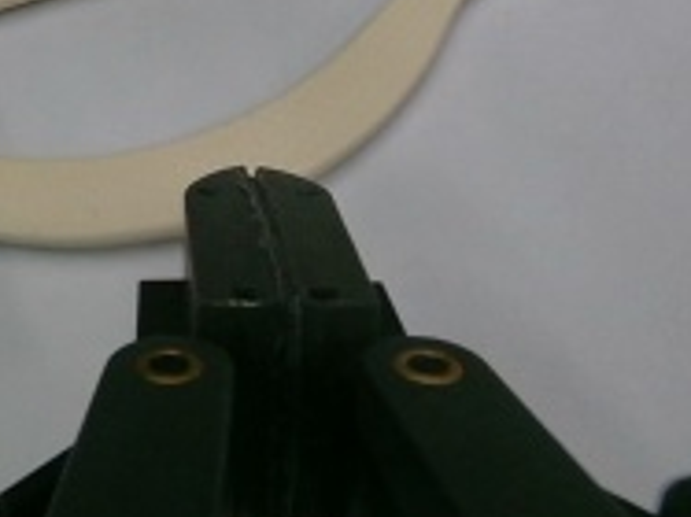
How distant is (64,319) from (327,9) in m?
0.085

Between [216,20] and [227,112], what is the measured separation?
2.4 centimetres

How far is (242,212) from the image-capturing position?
0.335 feet

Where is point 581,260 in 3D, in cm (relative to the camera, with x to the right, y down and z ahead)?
(4.0, 0.0, 15.0)

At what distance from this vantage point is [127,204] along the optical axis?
143 mm

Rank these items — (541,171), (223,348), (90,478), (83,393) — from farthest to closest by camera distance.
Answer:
(541,171)
(83,393)
(223,348)
(90,478)

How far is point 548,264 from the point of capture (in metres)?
0.149

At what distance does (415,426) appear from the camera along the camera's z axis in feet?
0.223

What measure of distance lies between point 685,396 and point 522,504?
3.58 inches

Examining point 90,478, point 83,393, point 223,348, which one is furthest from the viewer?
point 83,393

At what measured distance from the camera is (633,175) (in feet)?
0.518

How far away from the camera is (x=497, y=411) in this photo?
0.233 ft

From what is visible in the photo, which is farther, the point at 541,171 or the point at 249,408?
the point at 541,171

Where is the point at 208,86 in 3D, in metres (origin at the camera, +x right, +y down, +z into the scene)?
(-0.028, -0.035, 0.159)

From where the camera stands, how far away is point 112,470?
59 millimetres

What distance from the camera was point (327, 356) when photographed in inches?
3.19

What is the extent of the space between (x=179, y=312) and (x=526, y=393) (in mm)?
71

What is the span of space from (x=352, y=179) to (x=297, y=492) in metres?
0.081

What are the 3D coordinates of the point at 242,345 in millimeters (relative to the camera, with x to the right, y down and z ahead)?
(-10, 9, 80)

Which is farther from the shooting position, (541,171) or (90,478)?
(541,171)

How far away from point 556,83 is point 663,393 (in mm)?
61

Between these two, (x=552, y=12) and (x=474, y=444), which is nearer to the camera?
(x=474, y=444)

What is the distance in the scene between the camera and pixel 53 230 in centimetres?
14.2
